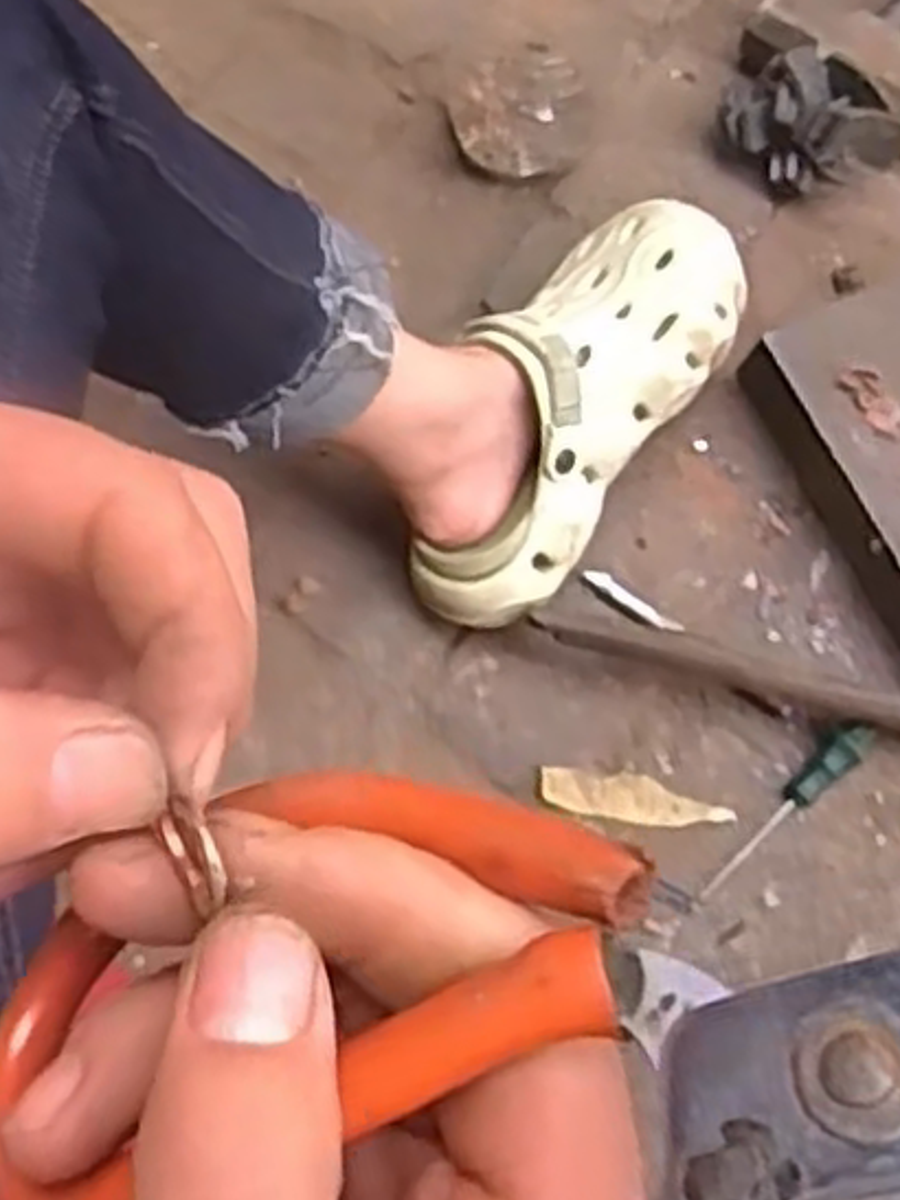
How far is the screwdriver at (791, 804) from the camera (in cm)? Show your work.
Edge pixels: (698, 891), (872, 737)
True size across the view ≈ 12.3 cm
Size in pixels = sqrt((872 - 698)^2 + (891 - 737)^2) = 232 px
Focal length ≈ 1370 px
Depth = focal length * true size / size in pixels = 1370 * 12.3 / 232 = 72.6 cm
